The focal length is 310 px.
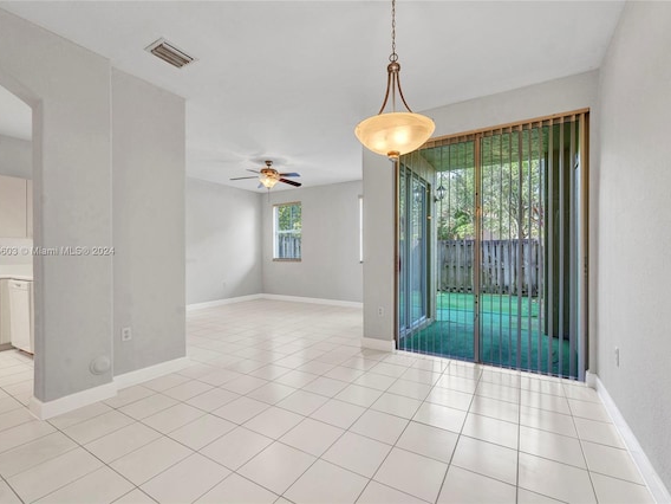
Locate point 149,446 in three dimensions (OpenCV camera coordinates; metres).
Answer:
(-1.18, 1.24, 2.03)

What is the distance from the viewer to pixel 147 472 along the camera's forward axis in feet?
5.86

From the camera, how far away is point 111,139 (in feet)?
9.30

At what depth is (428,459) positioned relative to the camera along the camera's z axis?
185 centimetres

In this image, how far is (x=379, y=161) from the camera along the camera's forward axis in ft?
13.1

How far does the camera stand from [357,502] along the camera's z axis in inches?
60.5

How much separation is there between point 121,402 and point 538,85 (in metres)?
4.77

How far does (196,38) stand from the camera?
2491 mm

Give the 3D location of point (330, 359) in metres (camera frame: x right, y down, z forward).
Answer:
(-0.06, 1.25, 3.68)

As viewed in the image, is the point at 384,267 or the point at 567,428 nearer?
the point at 567,428

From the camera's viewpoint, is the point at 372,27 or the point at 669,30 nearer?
the point at 669,30

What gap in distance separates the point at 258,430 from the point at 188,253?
5.51 metres

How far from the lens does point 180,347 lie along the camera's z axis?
3418mm

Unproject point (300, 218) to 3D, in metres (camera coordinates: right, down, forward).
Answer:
(-0.88, -0.86, 8.05)

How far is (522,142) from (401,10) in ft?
6.07

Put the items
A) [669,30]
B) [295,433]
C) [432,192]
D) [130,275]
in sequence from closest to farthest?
1. [669,30]
2. [295,433]
3. [130,275]
4. [432,192]

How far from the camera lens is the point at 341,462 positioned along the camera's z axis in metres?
1.85

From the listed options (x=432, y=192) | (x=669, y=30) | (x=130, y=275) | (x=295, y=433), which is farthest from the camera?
(x=432, y=192)

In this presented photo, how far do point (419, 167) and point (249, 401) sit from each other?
3293mm

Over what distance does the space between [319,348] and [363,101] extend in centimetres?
304

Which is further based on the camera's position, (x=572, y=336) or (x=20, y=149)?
(x=20, y=149)

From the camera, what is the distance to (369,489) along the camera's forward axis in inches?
63.9

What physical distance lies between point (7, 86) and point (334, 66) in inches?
98.5
